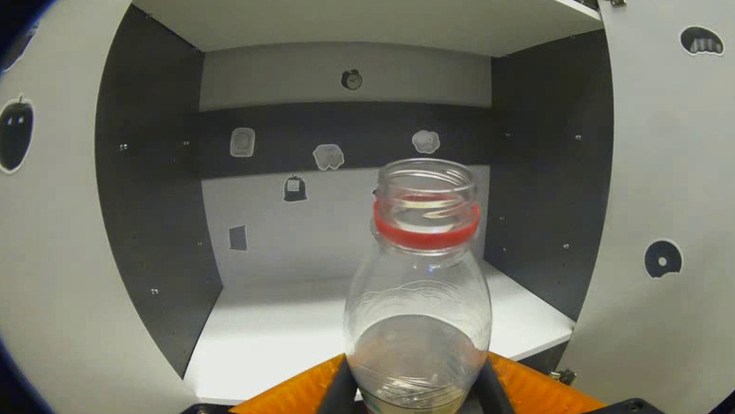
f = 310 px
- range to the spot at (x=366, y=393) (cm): 11.0
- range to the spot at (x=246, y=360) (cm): 28.6
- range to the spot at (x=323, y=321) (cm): 37.6
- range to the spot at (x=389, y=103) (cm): 45.0
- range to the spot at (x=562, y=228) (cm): 33.6
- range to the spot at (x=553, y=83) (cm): 32.1
